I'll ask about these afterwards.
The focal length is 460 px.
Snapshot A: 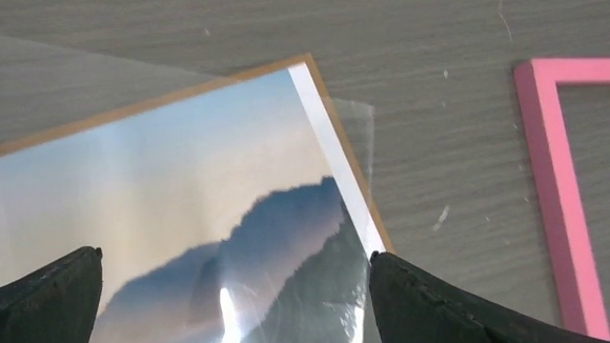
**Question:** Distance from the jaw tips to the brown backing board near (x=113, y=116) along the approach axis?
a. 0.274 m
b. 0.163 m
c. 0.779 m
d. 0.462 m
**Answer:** b. 0.163 m

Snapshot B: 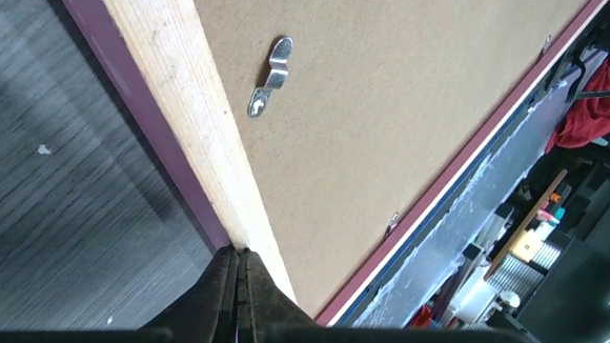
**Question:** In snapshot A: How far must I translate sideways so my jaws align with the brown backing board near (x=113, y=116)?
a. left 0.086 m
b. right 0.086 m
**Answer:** a. left 0.086 m

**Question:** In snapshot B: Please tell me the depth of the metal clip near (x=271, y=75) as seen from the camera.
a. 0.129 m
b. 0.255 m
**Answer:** a. 0.129 m

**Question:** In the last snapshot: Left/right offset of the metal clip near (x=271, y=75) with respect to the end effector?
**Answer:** right 0.011 m

